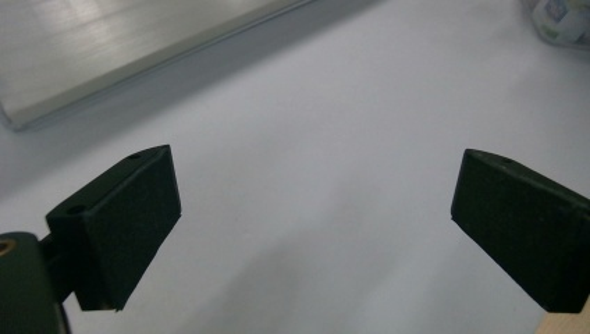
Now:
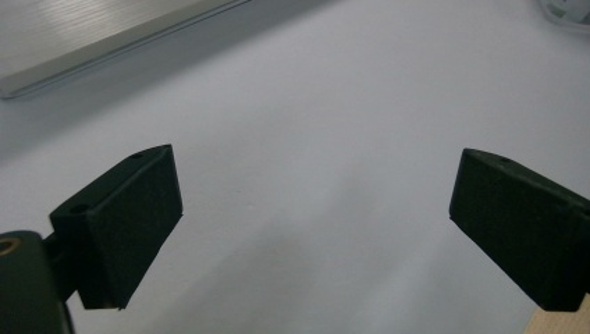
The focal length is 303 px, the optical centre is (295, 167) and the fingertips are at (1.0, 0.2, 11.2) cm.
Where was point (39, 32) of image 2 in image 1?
[49, 66]
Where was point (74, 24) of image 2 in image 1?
[82, 57]
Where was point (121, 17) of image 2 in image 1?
[127, 49]
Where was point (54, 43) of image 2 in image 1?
[64, 76]
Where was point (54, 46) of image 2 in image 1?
[64, 79]
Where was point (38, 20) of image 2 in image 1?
[48, 55]
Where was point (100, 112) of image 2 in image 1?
[106, 140]
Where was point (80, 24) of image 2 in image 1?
[87, 57]
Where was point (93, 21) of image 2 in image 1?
[101, 54]
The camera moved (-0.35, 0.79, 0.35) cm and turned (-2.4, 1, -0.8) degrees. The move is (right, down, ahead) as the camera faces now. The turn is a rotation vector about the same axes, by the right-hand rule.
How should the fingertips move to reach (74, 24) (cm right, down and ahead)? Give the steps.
Same point in image 1: (82, 57)
Lens distortion: small
Without the rotation = (82, 57) rotated by (2.4, -1, 0.8) degrees = (72, 38)
Shift in y = 38 - 24 = 14 px
Pixels from centre = 38 - 167 = -129 px
Depth = (focal length * move down - pixels from centre * move ahead) / shift = (303 * 0.79 - (-129) * 0.35) / 14 = (239.37 - (-45.15)) / 14 = 284.52 / 14 = 20.3 cm
Right of the camera ~ -15.0 cm
Down from the camera ~ -9.7 cm
Offset = (right, down, depth) - fingertips = (-15.0, -9.7, 20.3) - (1.0, 0.2, 11.2) = (-16.0, -9.9, 9.1) cm
If I closed now, would that point be between the fingertips? no
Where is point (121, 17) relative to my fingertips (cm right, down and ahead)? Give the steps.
Same point in image 1: (127, 49)
Lens distortion: small, but the parallax is too slight for a reliable depth
Depth ~ 20.3 cm
Right of the camera ~ -11.8 cm
Down from the camera ~ -10.2 cm
Offset = (right, down, depth) - fingertips = (-11.8, -10.2, 20.3) - (1.0, 0.2, 11.2) = (-12.8, -10.4, 9.1) cm
If I closed now, would that point be between the fingertips? no
